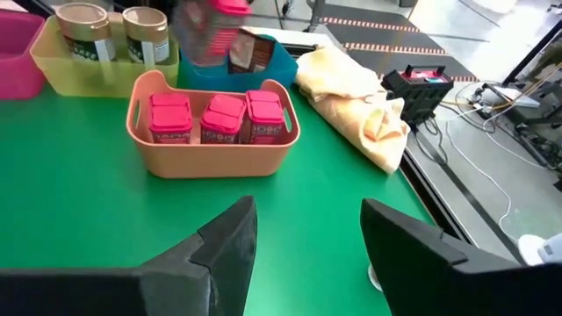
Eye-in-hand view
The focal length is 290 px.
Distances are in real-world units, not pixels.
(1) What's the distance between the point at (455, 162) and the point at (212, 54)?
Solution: About 212.1 centimetres, straight-line.
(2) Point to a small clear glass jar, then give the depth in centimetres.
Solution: This photo doesn't show any small clear glass jar.
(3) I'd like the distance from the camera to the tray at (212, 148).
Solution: It's about 33.4 centimetres away.
